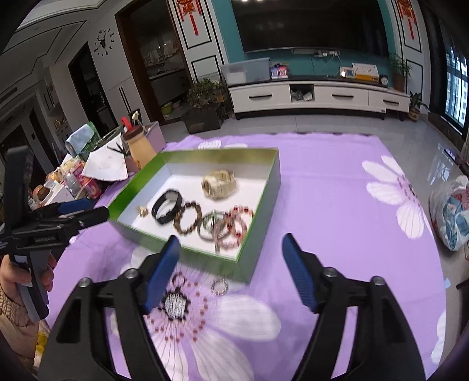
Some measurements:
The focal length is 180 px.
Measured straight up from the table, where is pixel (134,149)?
Approx. 8.8 cm
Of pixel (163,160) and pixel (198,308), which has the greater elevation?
Pixel (163,160)
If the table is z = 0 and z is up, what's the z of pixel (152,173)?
Approx. 4.7 cm
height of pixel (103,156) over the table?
Approx. 9.0 cm
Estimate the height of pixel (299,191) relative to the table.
Approx. 0.0 cm
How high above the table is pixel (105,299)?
Approx. 16.6 cm
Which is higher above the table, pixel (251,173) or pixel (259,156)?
Pixel (259,156)
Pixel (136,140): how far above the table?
Approx. 11.0 cm
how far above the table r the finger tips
Approx. 11.6 cm
